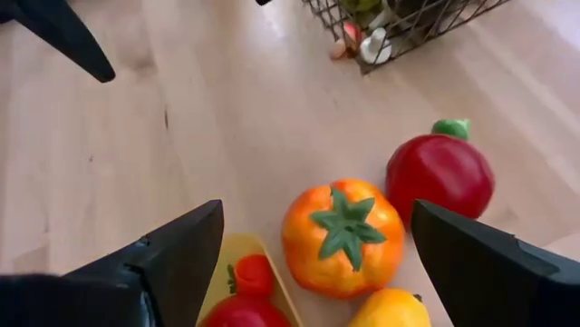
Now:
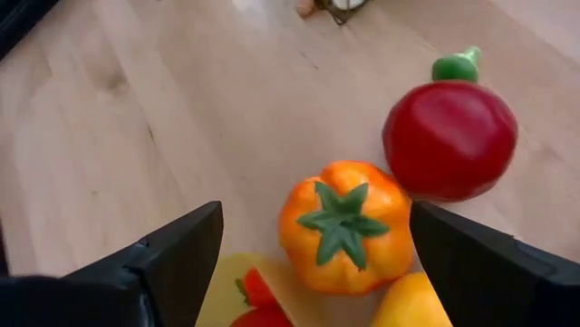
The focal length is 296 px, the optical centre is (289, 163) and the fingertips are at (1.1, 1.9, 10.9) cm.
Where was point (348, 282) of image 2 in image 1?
[341, 279]
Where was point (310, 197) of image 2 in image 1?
[323, 199]
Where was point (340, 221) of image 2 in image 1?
[345, 225]
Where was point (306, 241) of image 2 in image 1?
[314, 235]
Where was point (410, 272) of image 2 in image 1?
[391, 285]
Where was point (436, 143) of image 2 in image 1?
[432, 180]
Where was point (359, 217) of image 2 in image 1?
[362, 224]
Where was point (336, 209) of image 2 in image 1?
[344, 214]
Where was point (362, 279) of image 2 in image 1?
[353, 279]
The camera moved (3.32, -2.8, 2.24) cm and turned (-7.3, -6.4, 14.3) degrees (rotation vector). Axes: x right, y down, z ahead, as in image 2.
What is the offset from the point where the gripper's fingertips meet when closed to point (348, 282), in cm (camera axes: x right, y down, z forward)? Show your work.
Same point in image 1: (341, 279)
Lens distortion: small
Corrected for the turn = (341, 279) rotated by (7.3, 6.4, -14.3) degrees = (396, 220)
Shift in y = 220 - 282 = -62 px
Pixels from centre = 220 - 163 = 57 px
Depth = (focal length × move down - pixels from centre × move ahead) / shift = (296 × (-2.8) - 57 × 2.24) / (-62) = (-828.8 - 127.68) / (-62) = -956.48 / (-62) = 15.4 cm
Right of the camera = (x - centre x) × depth / focal length = (348 - 289) × 15.4 / 296 = 3.1 cm
Down from the camera = (y - centre y) × depth / focal length = (282 - 163) × 15.4 / 296 = 6.2 cm
From the fingertips = (right, down, depth) - fingertips = (3.1, 6.2, 15.4) - (1.1, 1.9, 10.9) = (2.0, 4.3, 4.5) cm
Between the fingers? no
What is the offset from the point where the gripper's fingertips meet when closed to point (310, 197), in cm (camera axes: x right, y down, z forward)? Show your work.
Same point in image 1: (323, 199)
Lens distortion: small
Corrected for the turn = (323, 199) rotated by (7.3, 6.4, -14.3) degrees = (360, 148)
Shift in x = 360 - 310 = 50 px
Pixels from centre = 360 - 289 = 71 px
Depth = (focal length × move right - pixels from centre × move ahead) / shift = (296 × 3.32 - 71 × 2.24) / 50 = (982.72 - 159.04) / 50 = 823.68 / 50 = 16.5 cm
Right of the camera = (x - centre x) × depth / focal length = (310 - 289) × 16.5 / 296 = 1.2 cm
Down from the camera = (y - centre y) × depth / focal length = (197 - 163) × 16.5 / 296 = 1.9 cm
From the fingertips = (right, down, depth) - fingertips = (1.2, 1.9, 16.5) - (1.1, 1.9, 10.9) = (0.1, 0.0, 5.6) cm
Between the fingers? no
